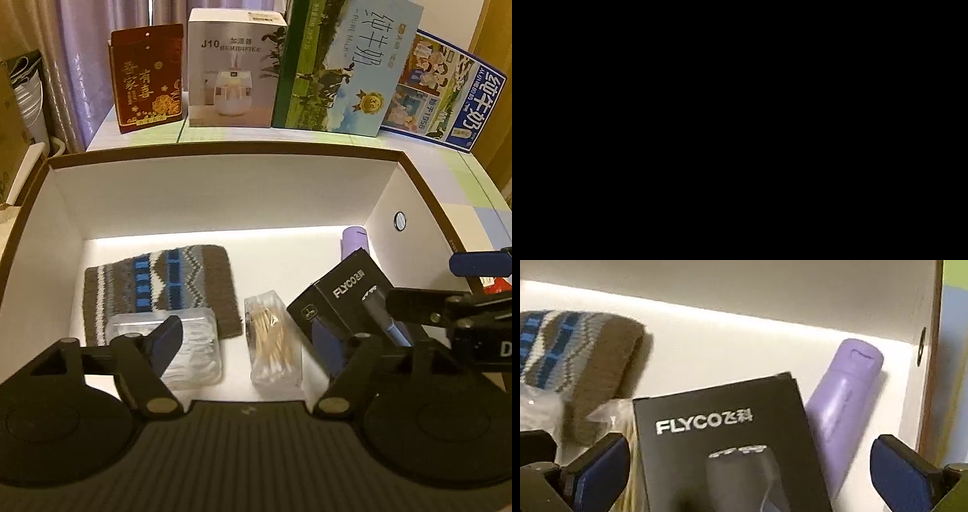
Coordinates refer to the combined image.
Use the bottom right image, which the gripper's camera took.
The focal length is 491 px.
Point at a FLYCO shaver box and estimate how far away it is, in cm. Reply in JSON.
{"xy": [735, 475], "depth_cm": 20.4}
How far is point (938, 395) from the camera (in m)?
0.281
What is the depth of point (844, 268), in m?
0.267
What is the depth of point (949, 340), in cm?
30.4
